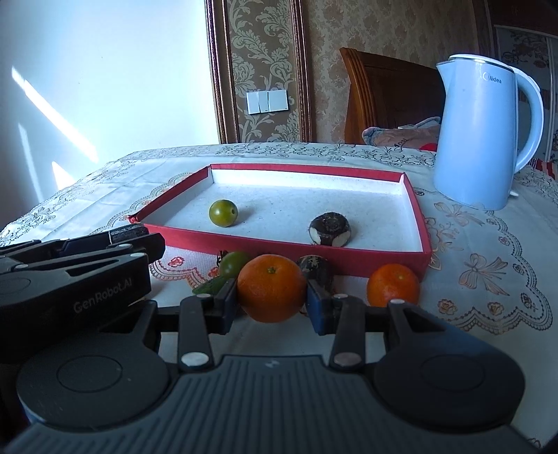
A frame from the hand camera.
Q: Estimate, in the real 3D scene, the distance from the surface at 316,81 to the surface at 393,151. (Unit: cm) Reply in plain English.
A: It comes to 70.3 centimeters.
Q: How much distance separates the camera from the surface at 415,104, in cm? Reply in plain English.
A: Its depth is about 124.4 centimeters.
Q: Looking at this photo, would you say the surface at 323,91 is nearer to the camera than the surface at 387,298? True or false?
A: false
